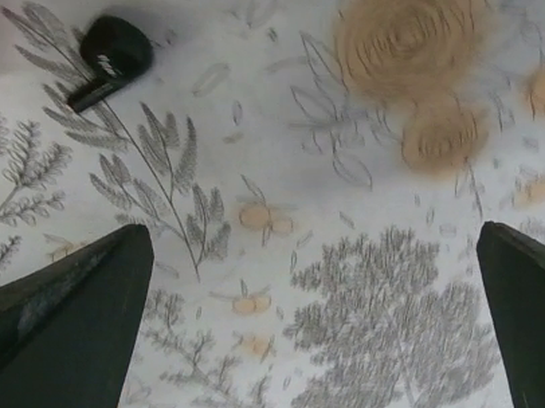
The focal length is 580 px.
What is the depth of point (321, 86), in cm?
17.1
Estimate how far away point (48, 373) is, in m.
0.094
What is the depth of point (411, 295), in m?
0.245
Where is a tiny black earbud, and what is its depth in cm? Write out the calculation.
Position in the image: (116, 50)
Endpoints: (84, 38), (120, 88)
Span in pixels = √((120 - 84)² + (88 - 38)²) = 62 px
True span ≈ 1.5 cm
Distance from the camera = focal length × true span / span in pixels = 580 × 1.5 / 62 = 14.0 cm
